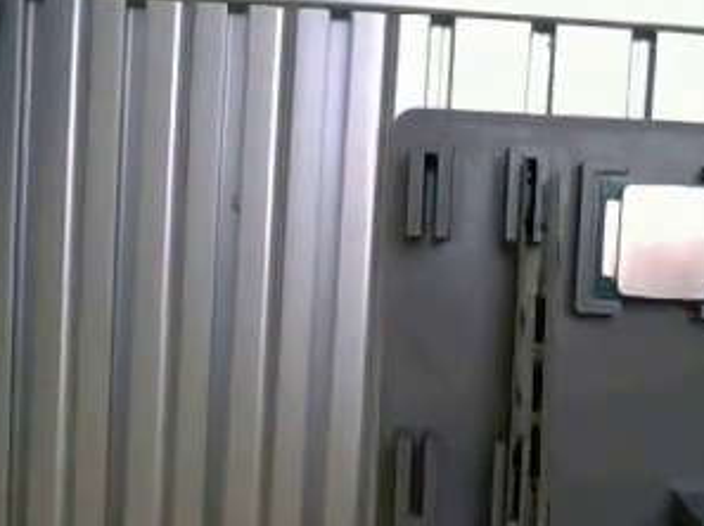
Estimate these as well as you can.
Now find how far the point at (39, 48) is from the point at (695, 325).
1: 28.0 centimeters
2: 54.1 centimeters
1: 28.0 centimeters
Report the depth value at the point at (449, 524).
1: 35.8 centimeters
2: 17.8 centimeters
1: 35.8 centimeters
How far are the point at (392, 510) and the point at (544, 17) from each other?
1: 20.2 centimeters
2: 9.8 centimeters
1: 20.2 centimeters
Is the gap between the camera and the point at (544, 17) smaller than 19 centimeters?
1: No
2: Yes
1: No
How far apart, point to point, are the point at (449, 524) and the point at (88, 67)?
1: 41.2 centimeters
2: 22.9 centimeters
2: 22.9 centimeters
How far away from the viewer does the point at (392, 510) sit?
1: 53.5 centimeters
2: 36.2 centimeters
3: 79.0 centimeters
2: 36.2 centimeters
